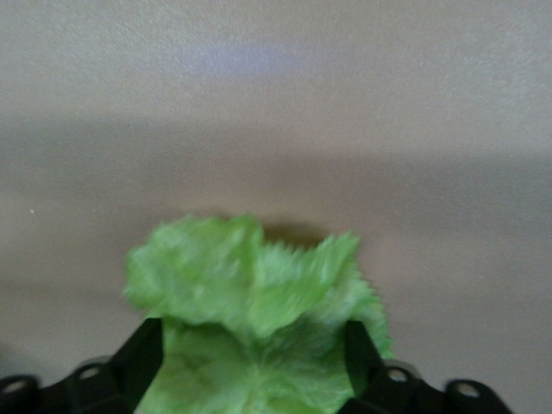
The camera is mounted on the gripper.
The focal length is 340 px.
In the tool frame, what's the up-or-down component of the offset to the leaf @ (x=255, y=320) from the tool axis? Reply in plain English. On the wrist cam picture, the leaf @ (x=255, y=320) is away from where the fingers aim, vertically, by 0.02 m up.
